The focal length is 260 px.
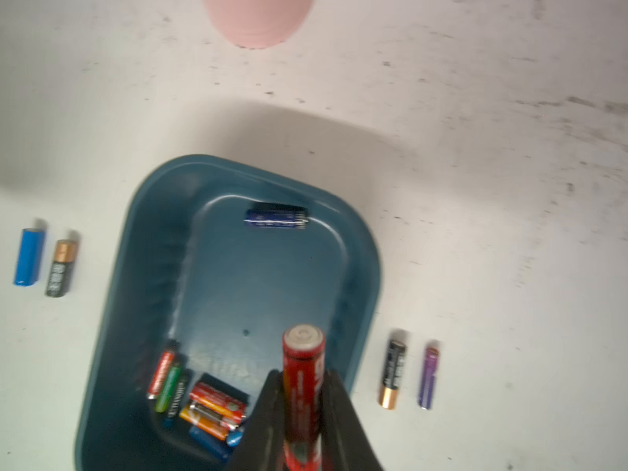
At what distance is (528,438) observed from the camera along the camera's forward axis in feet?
0.73

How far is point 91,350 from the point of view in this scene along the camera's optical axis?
0.756ft

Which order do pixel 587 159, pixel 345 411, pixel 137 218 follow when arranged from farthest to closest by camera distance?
pixel 587 159
pixel 137 218
pixel 345 411

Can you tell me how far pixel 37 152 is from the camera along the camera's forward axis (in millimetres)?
222

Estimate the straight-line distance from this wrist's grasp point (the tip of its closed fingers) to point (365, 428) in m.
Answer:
0.17

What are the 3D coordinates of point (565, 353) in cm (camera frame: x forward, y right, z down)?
(21.9, 19.5, 8.6)

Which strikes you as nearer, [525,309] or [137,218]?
[137,218]

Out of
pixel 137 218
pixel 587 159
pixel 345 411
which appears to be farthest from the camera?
pixel 587 159

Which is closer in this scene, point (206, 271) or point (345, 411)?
point (345, 411)

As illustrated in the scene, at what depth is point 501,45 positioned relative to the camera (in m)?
0.21

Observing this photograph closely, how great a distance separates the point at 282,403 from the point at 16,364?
1.047ft

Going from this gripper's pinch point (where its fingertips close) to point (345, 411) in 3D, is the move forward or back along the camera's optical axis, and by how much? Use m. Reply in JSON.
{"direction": "back", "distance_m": 0.022}

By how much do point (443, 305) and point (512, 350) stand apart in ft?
0.20

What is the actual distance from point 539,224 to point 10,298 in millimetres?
464

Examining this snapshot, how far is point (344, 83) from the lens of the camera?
0.21 meters

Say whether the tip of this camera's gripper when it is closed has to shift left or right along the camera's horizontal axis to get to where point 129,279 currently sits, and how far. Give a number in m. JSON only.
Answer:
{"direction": "left", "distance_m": 0.124}

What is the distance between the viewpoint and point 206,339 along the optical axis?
22.4cm

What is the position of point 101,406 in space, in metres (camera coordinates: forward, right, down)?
(0.180, -0.153, 0.115)

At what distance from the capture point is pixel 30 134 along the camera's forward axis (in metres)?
0.22

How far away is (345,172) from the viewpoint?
0.22 meters

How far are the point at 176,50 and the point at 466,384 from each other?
1.154 feet

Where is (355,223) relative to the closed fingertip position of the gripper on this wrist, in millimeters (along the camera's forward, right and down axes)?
(60, 29, -56)

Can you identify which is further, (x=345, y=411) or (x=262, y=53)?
(x=262, y=53)

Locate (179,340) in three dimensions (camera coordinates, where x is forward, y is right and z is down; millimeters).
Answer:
(225, -118, 86)

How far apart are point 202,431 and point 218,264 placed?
132mm

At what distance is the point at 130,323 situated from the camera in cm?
18.9

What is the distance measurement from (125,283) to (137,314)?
0.03 m
